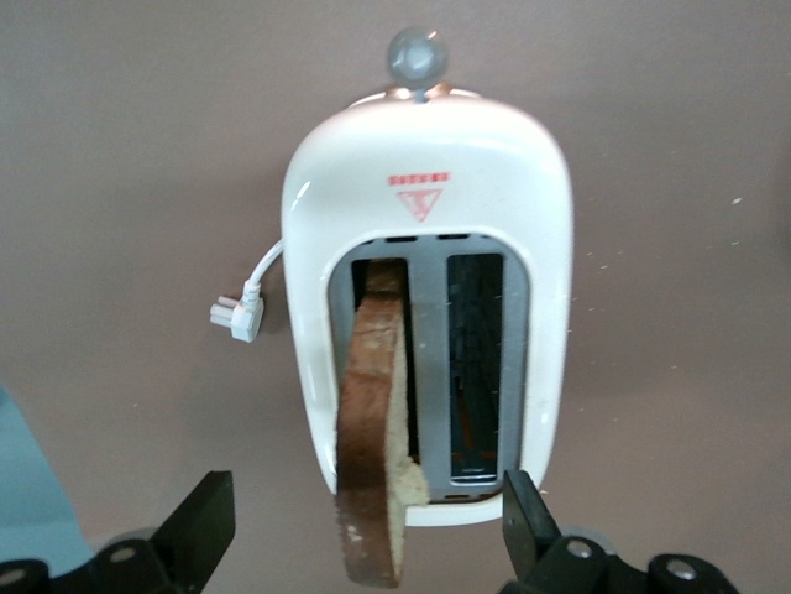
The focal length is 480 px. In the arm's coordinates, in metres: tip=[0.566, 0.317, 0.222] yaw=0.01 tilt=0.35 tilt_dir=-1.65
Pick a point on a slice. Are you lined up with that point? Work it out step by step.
Slice: at (380, 482)
Spot straight below the gripper: (369, 483)
Offset right in the image ~ 0.004 m
Offset up in the image ~ 0.006 m
Image right, in the arm's axes = (cos(yaw), sin(yaw)) = (cos(0.01), sin(0.01)) = (1.000, 0.010)
Image up, in the arm's axes = (-sin(yaw), cos(yaw)) = (-0.010, 1.000)
Move = offset right * image right + offset up * image up = 0.004 * (1.000, 0.010) + 0.006 * (-0.010, 1.000) = (0.004, 0.006) m
New position = tip + move = (0.566, 0.317) + (0.004, 0.006) = (0.570, 0.323) m
Distance to move = sqrt(0.004**2 + 0.006**2) = 0.007 m
Lined up (within 0.02 m)? 0.007 < 0.02, so yes
